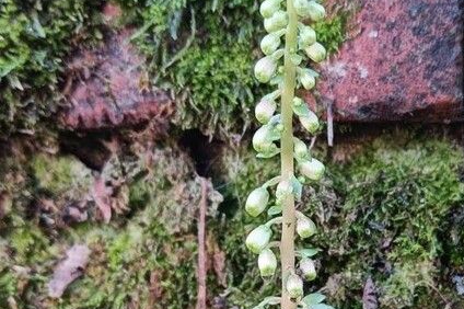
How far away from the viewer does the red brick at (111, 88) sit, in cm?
The depth is 40.2 centimetres.

